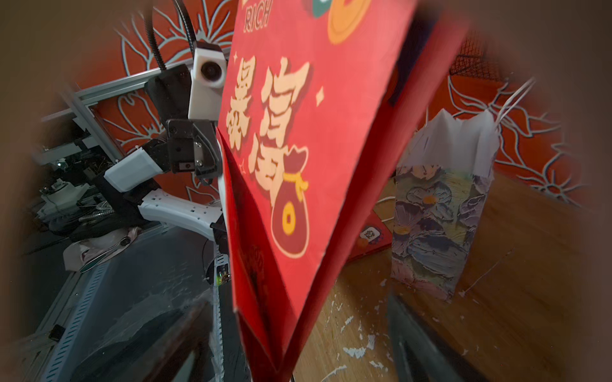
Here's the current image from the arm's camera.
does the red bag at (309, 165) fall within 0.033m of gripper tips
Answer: No.
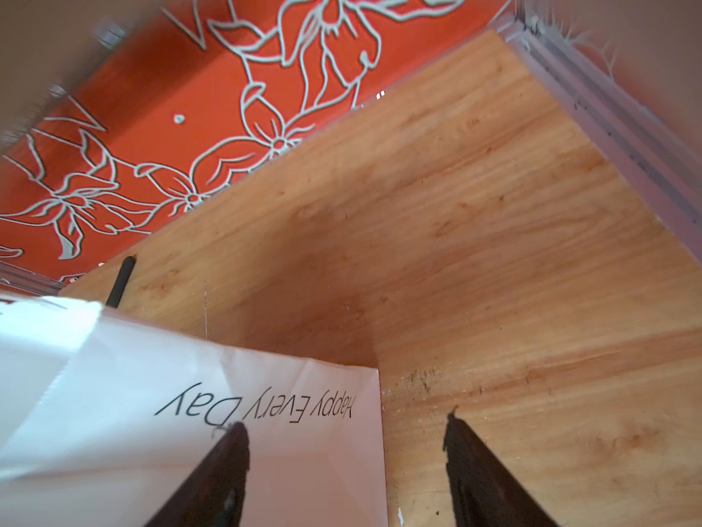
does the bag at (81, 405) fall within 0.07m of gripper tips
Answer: No.
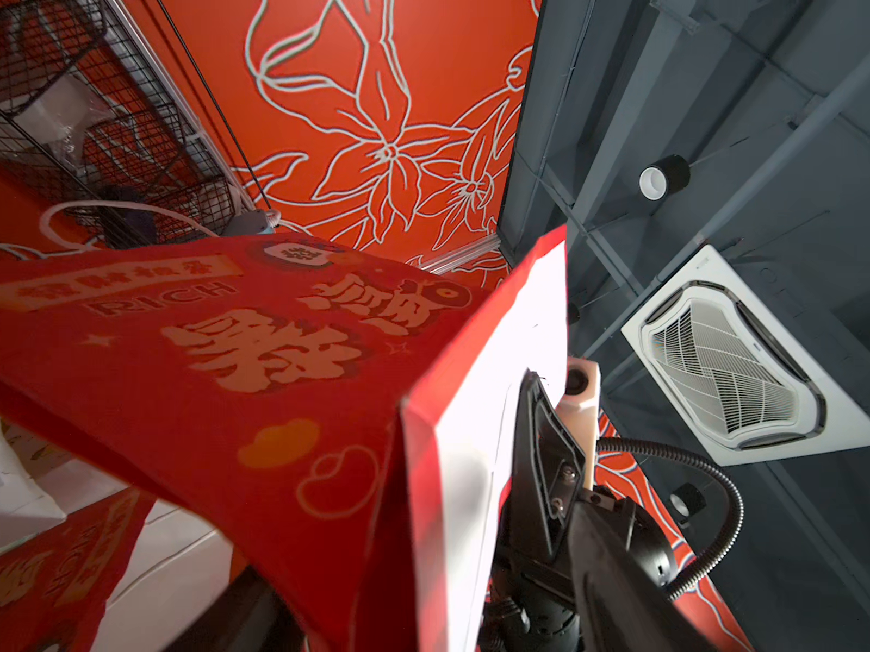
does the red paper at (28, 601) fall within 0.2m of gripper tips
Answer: No.
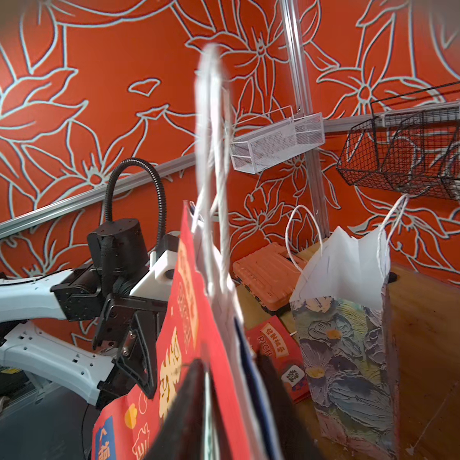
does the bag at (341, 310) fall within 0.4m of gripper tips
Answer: Yes.
